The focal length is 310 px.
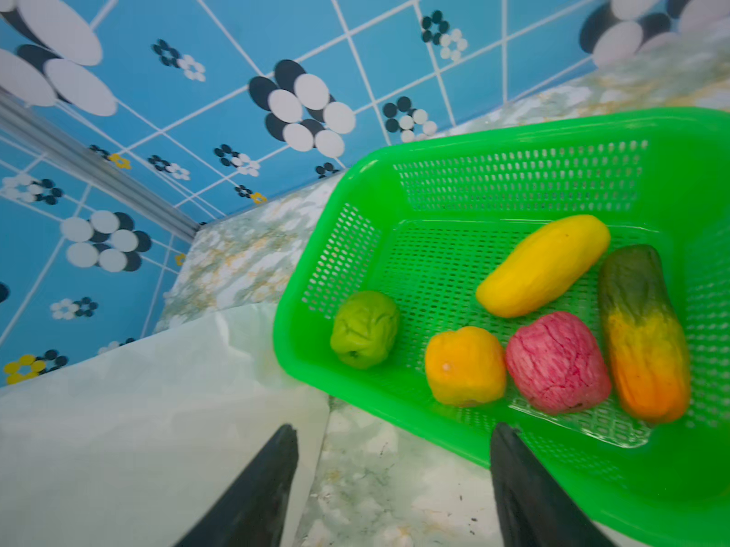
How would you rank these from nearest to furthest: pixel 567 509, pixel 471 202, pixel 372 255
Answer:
pixel 567 509
pixel 471 202
pixel 372 255

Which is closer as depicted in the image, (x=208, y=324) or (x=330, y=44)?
(x=208, y=324)

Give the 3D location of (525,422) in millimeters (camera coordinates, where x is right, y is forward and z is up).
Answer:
(132, 242, -114)

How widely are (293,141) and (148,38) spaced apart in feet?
0.762

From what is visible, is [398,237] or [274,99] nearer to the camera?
[398,237]

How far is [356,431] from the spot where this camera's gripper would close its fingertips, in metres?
0.262

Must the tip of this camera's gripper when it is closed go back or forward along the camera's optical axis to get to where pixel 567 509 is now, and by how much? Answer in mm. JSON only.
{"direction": "back", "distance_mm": 32}

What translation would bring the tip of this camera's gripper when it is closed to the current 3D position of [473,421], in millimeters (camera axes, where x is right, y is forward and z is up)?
(81, 147, -64)

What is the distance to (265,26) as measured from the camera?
1.399ft

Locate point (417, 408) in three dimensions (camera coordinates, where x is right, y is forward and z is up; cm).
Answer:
(3.9, 21.6, -9.0)

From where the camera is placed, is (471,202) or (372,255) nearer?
(471,202)

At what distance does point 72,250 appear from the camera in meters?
0.644

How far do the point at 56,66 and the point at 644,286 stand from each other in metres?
0.828

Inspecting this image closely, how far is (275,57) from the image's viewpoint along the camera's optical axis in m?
0.458

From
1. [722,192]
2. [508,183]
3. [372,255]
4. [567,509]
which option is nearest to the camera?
[567,509]

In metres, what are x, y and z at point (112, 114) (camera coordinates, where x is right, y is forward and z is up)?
(-0.453, 0.586, 0.270)

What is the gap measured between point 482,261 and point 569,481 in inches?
8.52

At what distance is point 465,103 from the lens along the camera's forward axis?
1.529 ft

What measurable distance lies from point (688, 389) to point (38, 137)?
96.4 cm

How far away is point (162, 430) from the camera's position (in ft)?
0.803

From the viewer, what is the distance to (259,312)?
1.083 feet

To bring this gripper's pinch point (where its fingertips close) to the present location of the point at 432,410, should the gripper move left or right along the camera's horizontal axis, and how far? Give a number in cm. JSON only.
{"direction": "right", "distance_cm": 4.3}

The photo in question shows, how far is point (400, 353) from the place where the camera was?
1.117 ft

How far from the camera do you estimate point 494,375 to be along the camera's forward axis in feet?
0.763

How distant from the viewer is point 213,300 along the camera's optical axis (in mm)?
600

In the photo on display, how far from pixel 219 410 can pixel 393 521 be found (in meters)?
0.177

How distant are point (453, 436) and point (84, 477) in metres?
0.235
